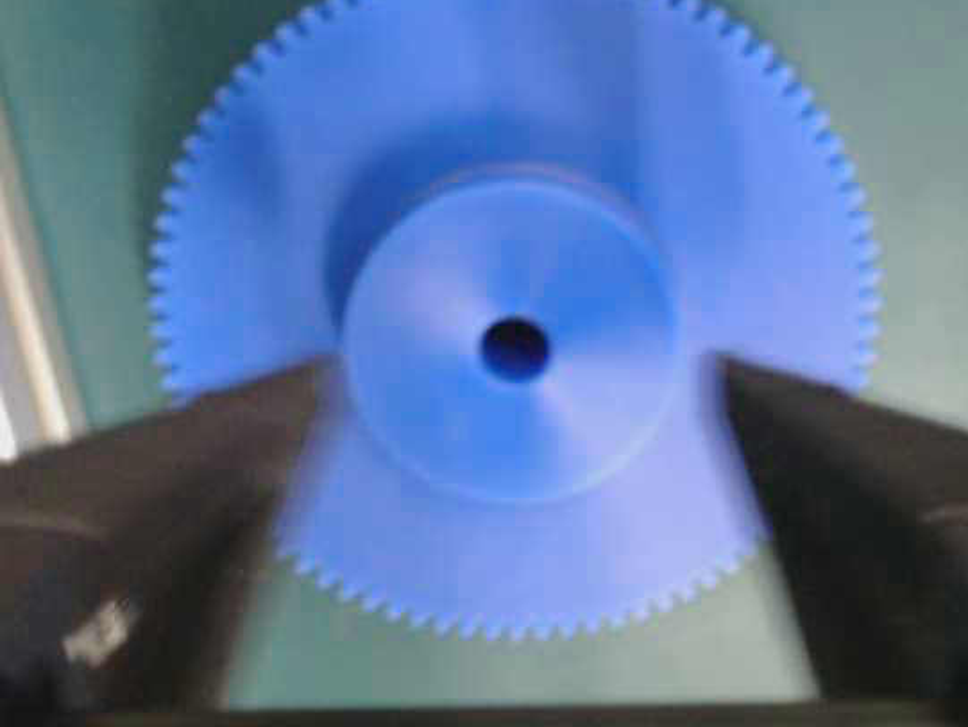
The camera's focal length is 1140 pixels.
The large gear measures 99 mm across.
